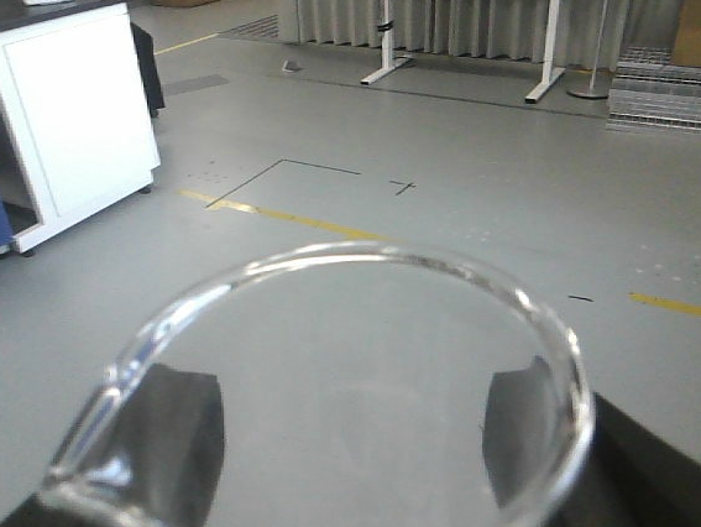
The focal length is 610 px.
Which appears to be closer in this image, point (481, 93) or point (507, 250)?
point (507, 250)

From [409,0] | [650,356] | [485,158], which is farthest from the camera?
[409,0]

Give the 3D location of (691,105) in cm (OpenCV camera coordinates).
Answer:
(161.6, -74.8, 289.4)

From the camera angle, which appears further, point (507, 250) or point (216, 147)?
point (216, 147)

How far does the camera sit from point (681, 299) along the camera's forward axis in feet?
5.862

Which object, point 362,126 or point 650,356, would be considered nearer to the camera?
point 650,356

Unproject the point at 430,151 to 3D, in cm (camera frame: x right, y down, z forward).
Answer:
(37.1, -51.8, 281.3)

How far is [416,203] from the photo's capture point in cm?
237.7

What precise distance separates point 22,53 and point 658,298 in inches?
82.21

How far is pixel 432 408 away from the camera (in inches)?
14.90

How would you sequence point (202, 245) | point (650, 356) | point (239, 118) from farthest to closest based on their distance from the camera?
point (239, 118), point (202, 245), point (650, 356)

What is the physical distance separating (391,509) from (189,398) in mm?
232

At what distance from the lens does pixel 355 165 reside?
2715mm

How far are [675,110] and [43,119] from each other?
8.977 feet

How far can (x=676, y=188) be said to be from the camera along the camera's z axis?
7.830 ft

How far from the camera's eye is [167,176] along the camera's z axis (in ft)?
8.861

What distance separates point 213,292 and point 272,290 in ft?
0.083

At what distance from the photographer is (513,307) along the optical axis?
13.4 cm

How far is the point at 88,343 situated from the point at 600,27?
10.039ft

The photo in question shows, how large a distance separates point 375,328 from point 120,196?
2.446m

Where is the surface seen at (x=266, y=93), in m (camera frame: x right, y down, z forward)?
(-0.507, -1.027, 3.684)

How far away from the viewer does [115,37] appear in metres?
2.235

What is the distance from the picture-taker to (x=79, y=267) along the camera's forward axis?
6.839 ft
